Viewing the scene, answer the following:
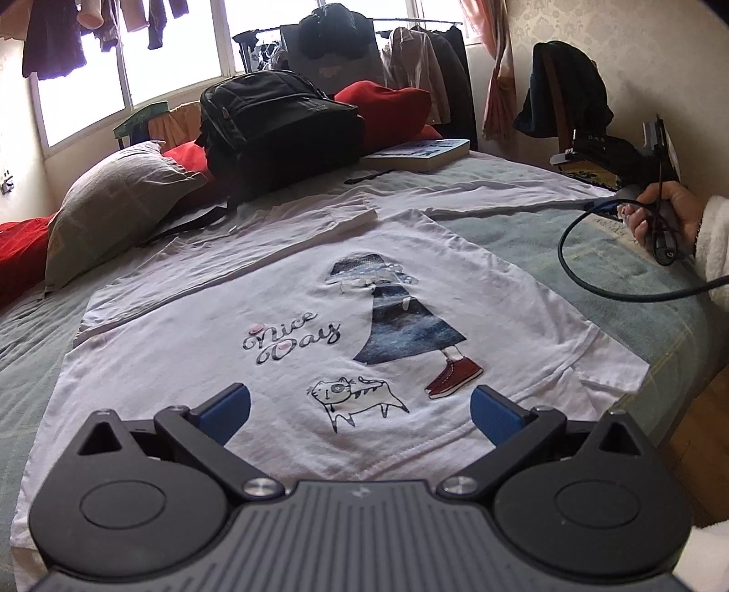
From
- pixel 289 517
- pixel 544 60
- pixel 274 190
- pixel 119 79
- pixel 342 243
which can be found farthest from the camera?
pixel 119 79

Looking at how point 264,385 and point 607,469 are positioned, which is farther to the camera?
point 264,385

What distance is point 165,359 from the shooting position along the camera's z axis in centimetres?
24.7

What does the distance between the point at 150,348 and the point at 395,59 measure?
6.885 ft

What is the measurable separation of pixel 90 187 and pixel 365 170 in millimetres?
681

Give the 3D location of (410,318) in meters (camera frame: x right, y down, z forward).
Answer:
(0.036, 0.009, 0.246)

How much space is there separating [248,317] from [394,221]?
0.693ft

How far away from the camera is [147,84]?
168.2 centimetres

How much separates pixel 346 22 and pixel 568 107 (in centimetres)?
121.8

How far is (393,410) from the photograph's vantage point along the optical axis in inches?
7.27

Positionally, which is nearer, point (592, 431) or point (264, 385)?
point (592, 431)

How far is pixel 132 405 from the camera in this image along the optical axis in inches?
8.07

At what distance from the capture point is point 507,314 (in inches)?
9.45

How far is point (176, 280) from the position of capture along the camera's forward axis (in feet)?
1.20

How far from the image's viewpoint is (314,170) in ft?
2.31

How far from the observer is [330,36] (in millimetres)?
1362

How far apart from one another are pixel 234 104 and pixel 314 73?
1268 millimetres

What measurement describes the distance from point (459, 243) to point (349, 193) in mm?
242

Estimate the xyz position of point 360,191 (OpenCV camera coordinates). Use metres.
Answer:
(-0.001, -0.181, 0.513)

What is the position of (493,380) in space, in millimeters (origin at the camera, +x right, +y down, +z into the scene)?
(80, 45, 191)

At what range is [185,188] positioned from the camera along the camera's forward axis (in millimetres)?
622

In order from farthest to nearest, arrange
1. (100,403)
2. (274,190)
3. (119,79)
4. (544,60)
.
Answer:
1. (119,79)
2. (544,60)
3. (274,190)
4. (100,403)
